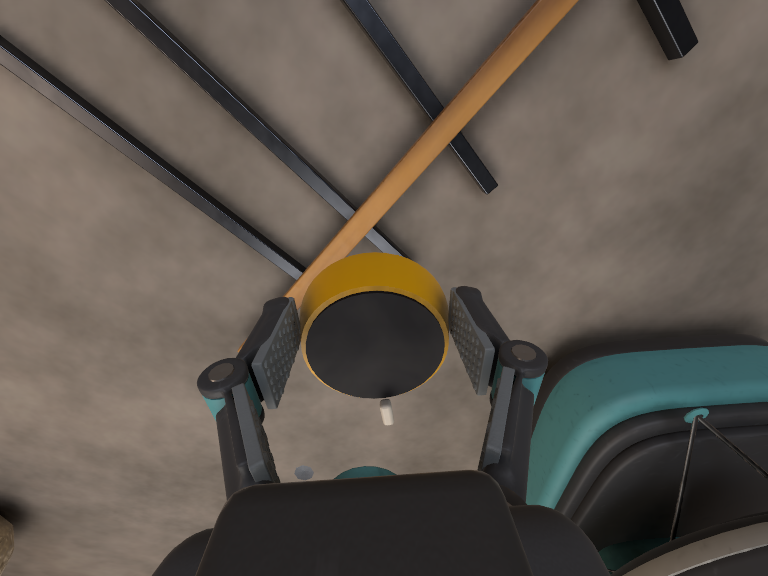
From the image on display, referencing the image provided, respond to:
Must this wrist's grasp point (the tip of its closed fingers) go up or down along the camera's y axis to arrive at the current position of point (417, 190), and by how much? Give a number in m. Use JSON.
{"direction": "up", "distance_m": 0.145}

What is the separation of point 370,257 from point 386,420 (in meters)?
0.09

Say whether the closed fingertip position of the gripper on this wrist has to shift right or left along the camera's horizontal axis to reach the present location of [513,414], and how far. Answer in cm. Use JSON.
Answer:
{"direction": "right", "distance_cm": 3.9}

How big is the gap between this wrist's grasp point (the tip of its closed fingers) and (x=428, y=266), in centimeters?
31.2

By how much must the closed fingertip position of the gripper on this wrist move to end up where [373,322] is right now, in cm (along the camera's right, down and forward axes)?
(0.0, -0.1, -0.8)

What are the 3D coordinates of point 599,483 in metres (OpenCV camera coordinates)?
(0.333, 0.302, 0.444)

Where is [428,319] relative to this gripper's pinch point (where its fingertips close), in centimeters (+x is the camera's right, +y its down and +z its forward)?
(2.4, -0.2, -0.7)

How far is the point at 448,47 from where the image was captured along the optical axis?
30.6cm

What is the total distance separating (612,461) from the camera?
0.42m

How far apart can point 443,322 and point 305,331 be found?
0.06 m

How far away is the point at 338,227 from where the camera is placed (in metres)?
0.40

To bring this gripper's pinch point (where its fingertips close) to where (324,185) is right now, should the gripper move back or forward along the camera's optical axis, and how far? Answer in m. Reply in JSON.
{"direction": "forward", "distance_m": 0.218}

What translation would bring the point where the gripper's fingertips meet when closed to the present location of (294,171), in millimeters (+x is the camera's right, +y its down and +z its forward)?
(-103, -155, 208)

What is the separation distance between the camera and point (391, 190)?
34.6 cm

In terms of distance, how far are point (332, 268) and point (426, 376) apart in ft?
0.24

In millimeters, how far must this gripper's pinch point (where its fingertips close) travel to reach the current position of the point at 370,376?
30

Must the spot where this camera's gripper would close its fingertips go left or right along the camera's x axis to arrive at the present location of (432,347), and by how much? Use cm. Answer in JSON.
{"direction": "right", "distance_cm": 2.7}

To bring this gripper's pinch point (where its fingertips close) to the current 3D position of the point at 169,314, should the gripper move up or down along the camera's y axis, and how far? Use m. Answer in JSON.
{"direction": "down", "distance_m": 0.026}

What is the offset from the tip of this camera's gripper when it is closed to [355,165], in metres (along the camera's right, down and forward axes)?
(-0.031, -0.170, 0.224)

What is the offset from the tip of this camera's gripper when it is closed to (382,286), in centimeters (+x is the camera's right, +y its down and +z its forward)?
(0.4, -1.7, -1.5)
